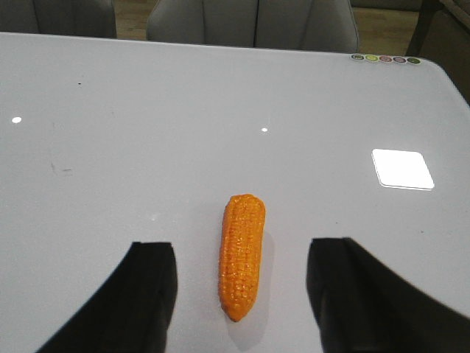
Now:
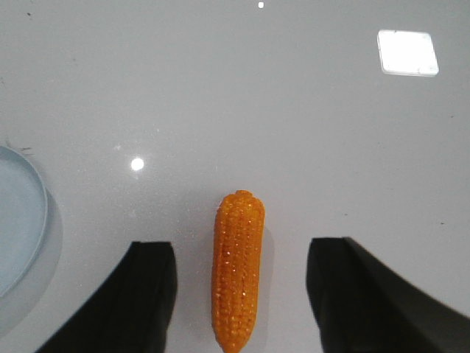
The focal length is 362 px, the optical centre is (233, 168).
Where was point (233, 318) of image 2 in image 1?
[237, 282]
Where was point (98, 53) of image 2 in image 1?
[131, 108]
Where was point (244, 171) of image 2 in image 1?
[248, 188]
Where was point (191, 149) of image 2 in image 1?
[204, 172]
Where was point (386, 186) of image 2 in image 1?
[371, 202]
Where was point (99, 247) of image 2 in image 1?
[121, 240]
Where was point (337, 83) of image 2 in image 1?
[325, 131]
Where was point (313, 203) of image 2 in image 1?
[308, 212]
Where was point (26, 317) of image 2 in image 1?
[50, 292]
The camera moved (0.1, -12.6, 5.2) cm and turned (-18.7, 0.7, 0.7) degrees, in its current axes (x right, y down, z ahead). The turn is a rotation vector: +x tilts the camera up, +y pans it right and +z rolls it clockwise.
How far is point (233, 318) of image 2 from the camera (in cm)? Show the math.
In image 1: (237, 282)
Lens distortion: small
Without the rotation = (237, 282) rotated by (18.7, -0.7, -0.7) degrees = (233, 160)
Parallax in y = 160 - 318 = -158 px
Pixels from centre = 160 - 168 = -8 px
Depth = (focal length × move down - pixels from centre × move ahead) / parallax = (362 × (-12.6) - (-8) × 5.2) / (-158) = (-4561.2 - (-41.6)) / (-158) = -4519.6 / (-158) = 28.6 cm
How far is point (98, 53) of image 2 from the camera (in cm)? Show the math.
In image 1: (131, 108)
Lens distortion: small
Without the rotation = (131, 108) rotated by (18.7, -0.7, -0.7) degrees = (112, -24)
Parallax in y = -24 - 53 = -77 px
Pixels from centre = -24 - 168 = -192 px
Depth = (focal length × move down - pixels from centre × move ahead) / parallax = (362 × (-12.6) - (-192) × 5.2) / (-77) = (-4561.2 - (-998.4)) / (-77) = -3562.8 / (-77) = 46.3 cm
